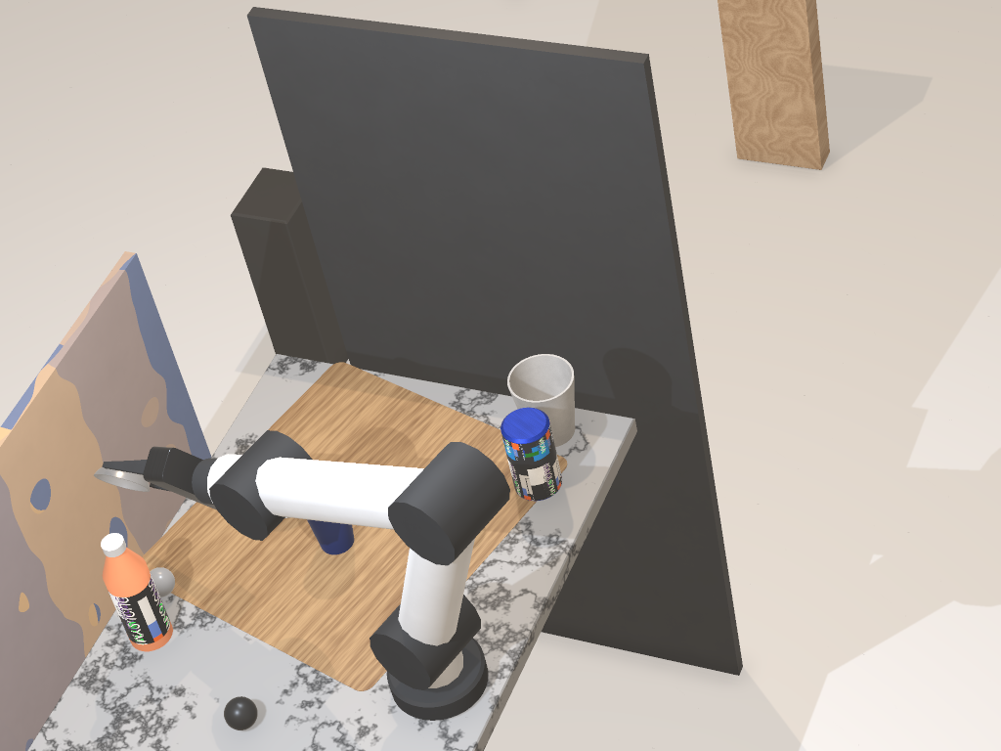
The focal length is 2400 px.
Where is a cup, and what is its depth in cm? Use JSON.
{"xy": [546, 391], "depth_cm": 333.1}
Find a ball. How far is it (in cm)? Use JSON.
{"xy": [240, 713], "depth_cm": 302.7}
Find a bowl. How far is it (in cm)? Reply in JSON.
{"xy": [123, 479], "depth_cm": 327.7}
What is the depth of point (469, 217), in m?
3.44
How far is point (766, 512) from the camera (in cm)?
424.1
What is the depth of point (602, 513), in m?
3.83
